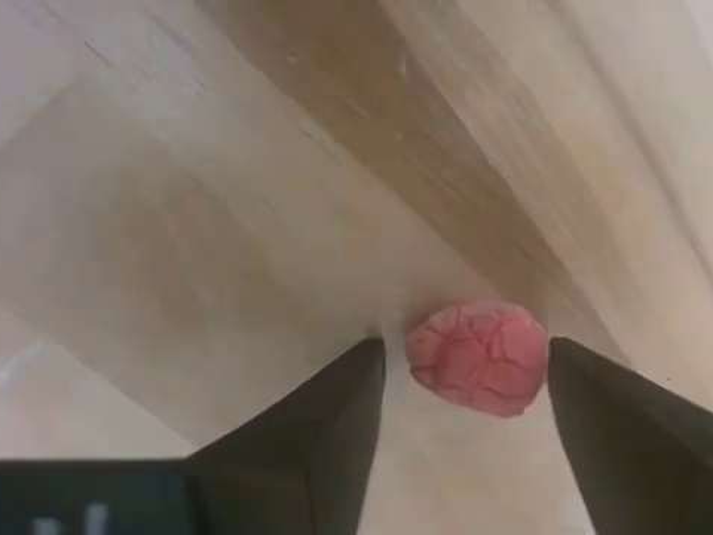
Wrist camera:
distance from fingertips to the pink wrinkled fruit at (477, 357) (inches)? Number only.
0.6
